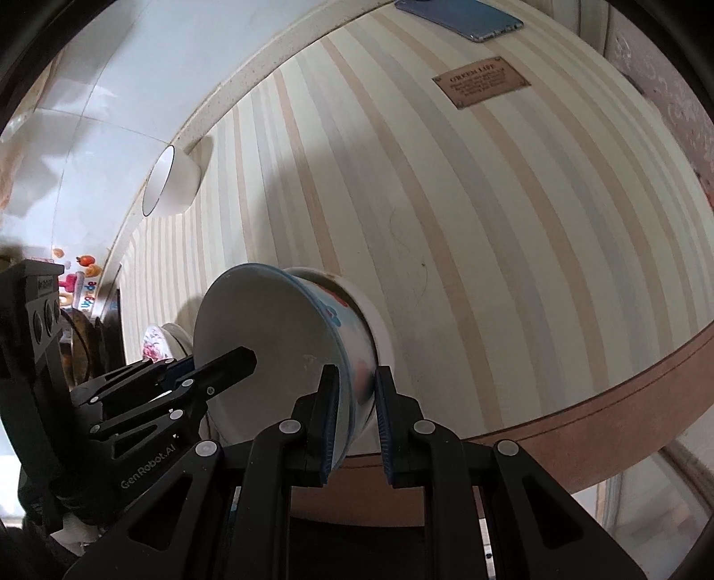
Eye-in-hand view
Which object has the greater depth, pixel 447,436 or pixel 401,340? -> Pixel 401,340.
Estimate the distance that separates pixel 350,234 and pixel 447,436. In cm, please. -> 16.2 cm.
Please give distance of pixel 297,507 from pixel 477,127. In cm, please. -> 37.8 cm.
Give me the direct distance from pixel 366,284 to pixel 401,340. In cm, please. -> 4.7 cm.
